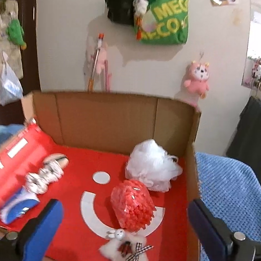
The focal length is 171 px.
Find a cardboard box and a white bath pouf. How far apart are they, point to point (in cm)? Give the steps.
Cardboard box: at (113, 116), depth ≈ 32.1 cm
White bath pouf: at (152, 169), depth ≈ 25.6 cm
Gap in the image plane ≈ 11.5 cm
Depth gap = 32.1 - 25.6 = 6.5 cm
Total distance = sqrt(gap in the image plane^2 + depth gap^2) = sqrt(11.5^2 + 6.5^2) = 13.2 cm
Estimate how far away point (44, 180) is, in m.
0.273
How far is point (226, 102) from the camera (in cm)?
104.4
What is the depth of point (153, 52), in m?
1.008
